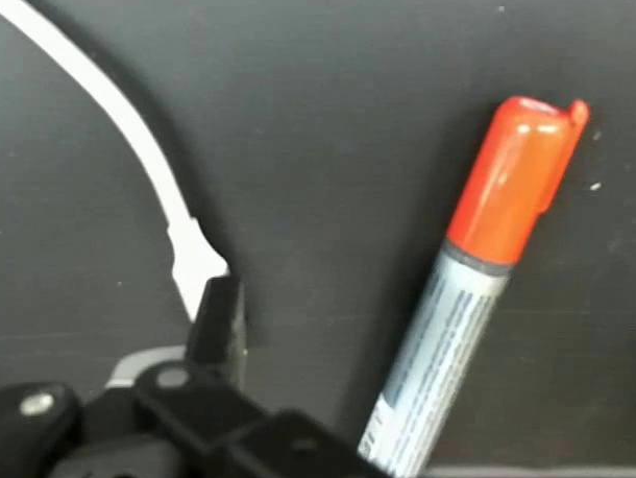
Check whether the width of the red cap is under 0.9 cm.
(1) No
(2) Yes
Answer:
(1) No
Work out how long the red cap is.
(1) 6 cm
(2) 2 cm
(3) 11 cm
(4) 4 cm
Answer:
(4) 4 cm
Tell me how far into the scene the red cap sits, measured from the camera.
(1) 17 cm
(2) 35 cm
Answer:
(1) 17 cm
